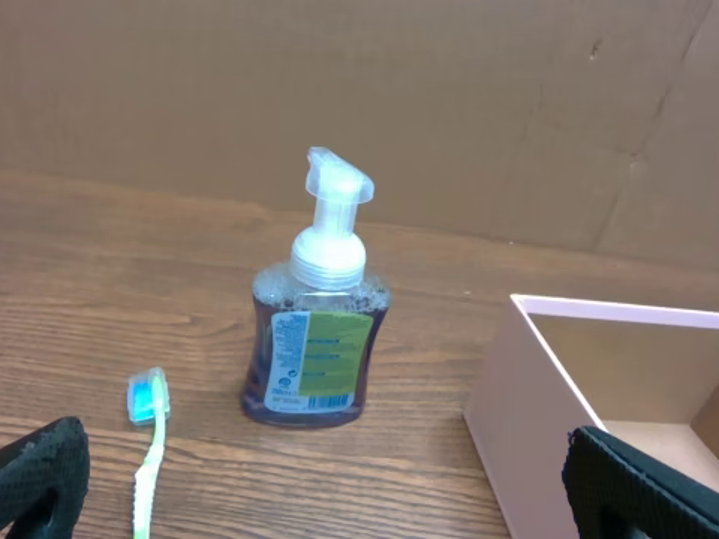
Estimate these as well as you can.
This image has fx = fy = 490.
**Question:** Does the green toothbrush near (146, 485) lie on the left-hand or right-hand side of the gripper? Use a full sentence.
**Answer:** To bring the tool in line with the green toothbrush near (146, 485), nudge it left.

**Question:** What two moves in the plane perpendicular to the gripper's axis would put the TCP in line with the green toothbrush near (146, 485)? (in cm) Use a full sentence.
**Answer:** To center the green toothbrush near (146, 485) on the tool axis, the gripper moves 9.9 cm to the left and 14.6 cm down.

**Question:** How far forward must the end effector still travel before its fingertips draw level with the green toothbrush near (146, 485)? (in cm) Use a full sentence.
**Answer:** The fingertips would draw level with the green toothbrush near (146, 485) after a forward move of 11.1 cm.

